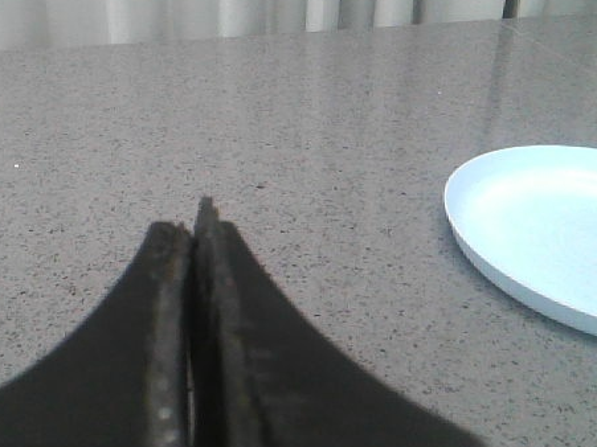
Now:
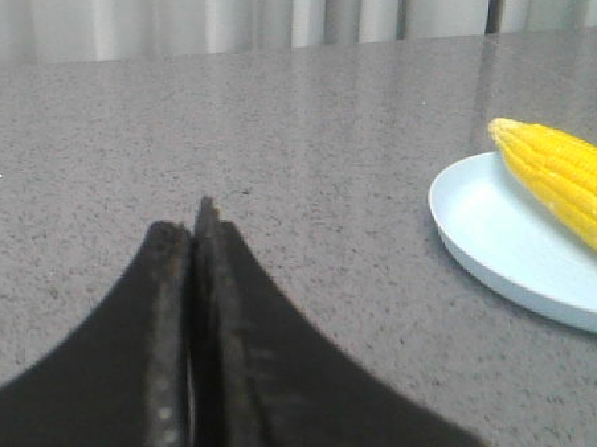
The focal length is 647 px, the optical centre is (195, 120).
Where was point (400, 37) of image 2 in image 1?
[416, 22]
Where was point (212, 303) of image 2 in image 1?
on the gripper
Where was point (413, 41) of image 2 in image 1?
[429, 26]
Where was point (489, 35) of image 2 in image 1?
[506, 19]
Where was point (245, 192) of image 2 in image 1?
[259, 186]
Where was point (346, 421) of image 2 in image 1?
on the gripper
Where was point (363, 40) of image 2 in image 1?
[378, 24]
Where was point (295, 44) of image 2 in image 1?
[310, 28]
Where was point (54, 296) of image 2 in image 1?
[73, 293]
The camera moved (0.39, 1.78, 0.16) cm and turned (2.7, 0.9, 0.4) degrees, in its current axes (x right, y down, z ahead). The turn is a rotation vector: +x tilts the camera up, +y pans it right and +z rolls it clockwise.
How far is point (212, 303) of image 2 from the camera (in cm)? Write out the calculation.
In image 1: it moves with the camera, so can't triangulate
Estimated depth ≈ 9.3 cm
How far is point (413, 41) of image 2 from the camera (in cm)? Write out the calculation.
In image 1: (429, 26)
Lens distortion: small
Corrected for the turn = (429, 26) rotated by (-2.7, -0.9, -0.4) degrees = (416, 56)
Disparity in y = 56 − 41 = 15 px
Pixels from centre = 56 − 120 = -64 px
Depth = (focal length × move down − pixels from centre × move ahead) ÷ disparity = (647 × 1.78 − (-64) × 0.16) ÷ 15 = (1151.66 − (-10.24)) ÷ 15 = 1161.9 ÷ 15 = 77.5 cm
